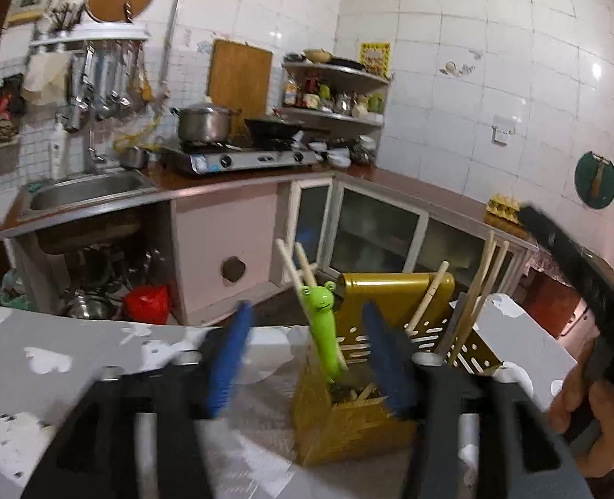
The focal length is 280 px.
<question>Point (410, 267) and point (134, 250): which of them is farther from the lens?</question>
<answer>Point (410, 267)</answer>
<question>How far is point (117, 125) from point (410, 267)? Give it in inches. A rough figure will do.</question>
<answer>62 inches</answer>
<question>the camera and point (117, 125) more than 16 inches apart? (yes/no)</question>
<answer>Yes</answer>
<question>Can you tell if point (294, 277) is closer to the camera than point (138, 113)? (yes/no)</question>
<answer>Yes</answer>
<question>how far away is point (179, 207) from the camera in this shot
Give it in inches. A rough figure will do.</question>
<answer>35 inches</answer>
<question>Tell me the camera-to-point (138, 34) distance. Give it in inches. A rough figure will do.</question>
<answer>30 inches</answer>
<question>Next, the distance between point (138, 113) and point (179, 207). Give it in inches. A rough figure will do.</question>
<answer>24 inches</answer>
